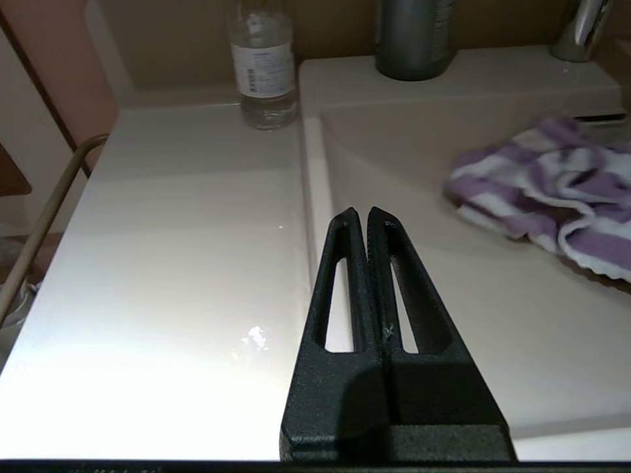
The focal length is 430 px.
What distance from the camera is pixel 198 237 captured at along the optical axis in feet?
1.210

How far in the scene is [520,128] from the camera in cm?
43.2

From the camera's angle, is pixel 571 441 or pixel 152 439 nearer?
pixel 571 441

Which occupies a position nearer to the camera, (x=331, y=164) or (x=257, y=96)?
(x=331, y=164)

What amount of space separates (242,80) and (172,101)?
0.390ft

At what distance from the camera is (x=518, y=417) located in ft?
1.019

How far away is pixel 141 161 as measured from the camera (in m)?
0.446

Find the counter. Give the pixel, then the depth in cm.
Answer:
(166, 262), 34.9 cm

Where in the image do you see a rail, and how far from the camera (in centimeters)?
[3,309], 32.3 centimeters

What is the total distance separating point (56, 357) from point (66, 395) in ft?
0.106

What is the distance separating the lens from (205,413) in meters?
0.263

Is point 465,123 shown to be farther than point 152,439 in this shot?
Yes

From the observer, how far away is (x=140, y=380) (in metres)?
0.280

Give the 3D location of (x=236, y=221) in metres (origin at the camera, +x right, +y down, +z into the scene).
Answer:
(-0.071, -0.014, 0.382)

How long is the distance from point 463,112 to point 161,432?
38.1cm

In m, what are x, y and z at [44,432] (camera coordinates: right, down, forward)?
(-0.166, 0.121, 0.259)

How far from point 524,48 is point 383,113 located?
8.03 inches

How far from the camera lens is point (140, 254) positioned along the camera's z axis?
35.7cm

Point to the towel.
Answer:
(587, 210)

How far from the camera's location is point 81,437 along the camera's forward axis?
0.256 meters
